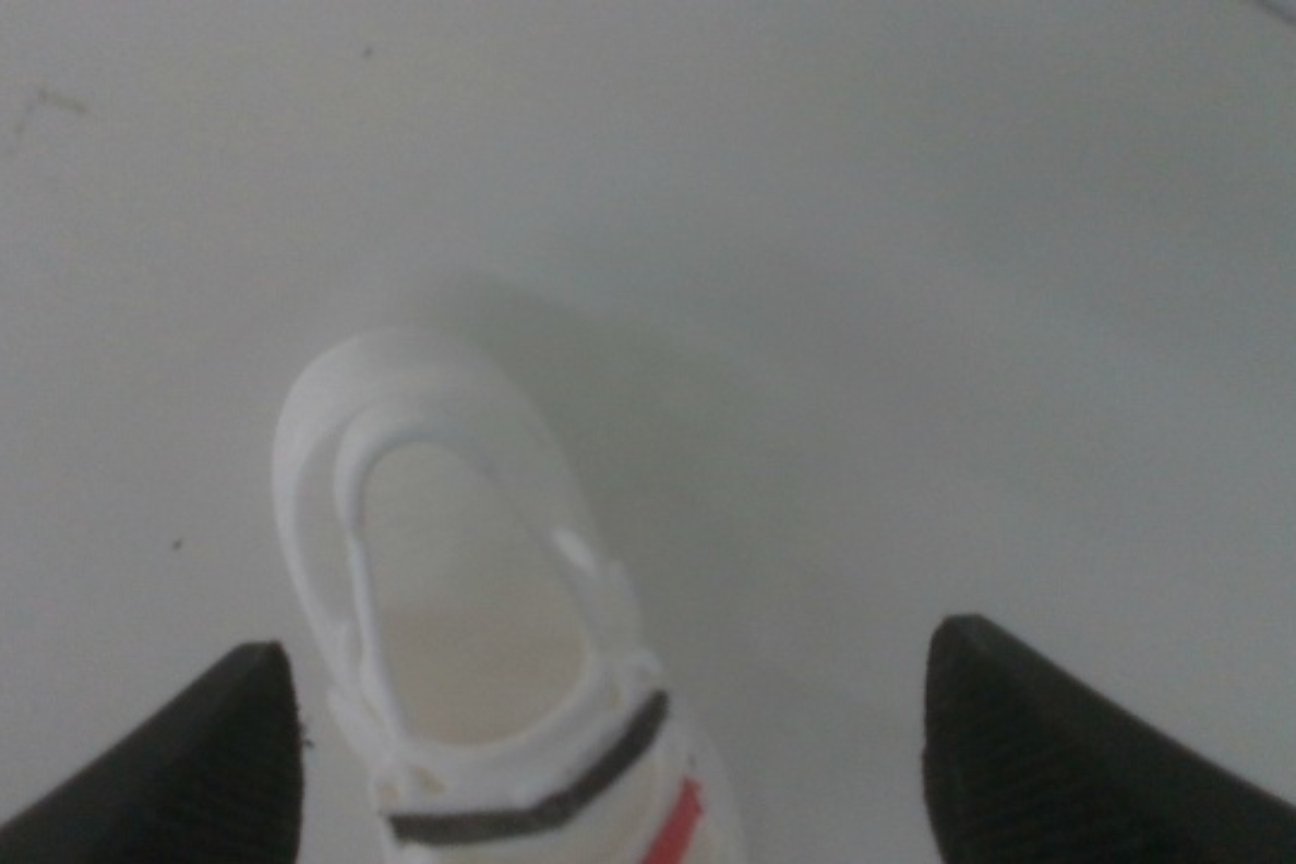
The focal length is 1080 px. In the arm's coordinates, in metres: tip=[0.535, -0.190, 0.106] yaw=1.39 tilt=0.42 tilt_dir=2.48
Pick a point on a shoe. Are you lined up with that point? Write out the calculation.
Shoe: at (474, 627)
Where the gripper would land: (539, 595)
Gap right in the picture ≈ -0.012 m
Gap up in the picture ≈ -0.005 m
Picture right, in the arm's axes = (cos(yaw), sin(yaw)) = (cos(1.39), sin(1.39)) = (0.180, 0.984)
Picture up, in the arm's axes = (-sin(yaw), cos(yaw)) = (-0.984, 0.180)
Move = gap right × picture right + gap up × picture up = -0.012 × (0.180, 0.984) + (-0.005) × (-0.984, 0.180) = (0.003, -0.013) m
Target = tip + move = (0.535, -0.190) + (0.003, -0.013) = (0.538, -0.203) m
Distance to move = √(0.003² + (-0.013)²) = 0.013 m
Lined up (within 0.02 m)? 0.013 < 0.02, so yes
